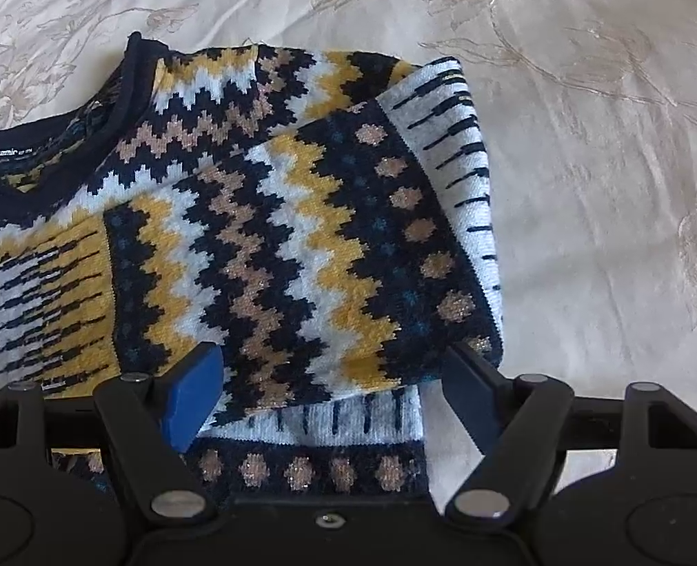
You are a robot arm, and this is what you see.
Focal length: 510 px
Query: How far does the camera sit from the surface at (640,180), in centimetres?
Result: ~18.4 cm.
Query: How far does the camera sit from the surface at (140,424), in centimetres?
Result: ~7.7 cm.
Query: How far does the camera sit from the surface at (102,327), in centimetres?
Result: ~20.2 cm.
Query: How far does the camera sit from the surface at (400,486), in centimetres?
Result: ~16.2 cm.
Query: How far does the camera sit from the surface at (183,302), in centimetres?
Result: ~20.1 cm.
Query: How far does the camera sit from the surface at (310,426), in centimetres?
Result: ~17.9 cm.
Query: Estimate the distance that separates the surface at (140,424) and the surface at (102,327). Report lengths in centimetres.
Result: ~14.4 cm.
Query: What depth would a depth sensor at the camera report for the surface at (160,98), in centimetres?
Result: ~23.9 cm.
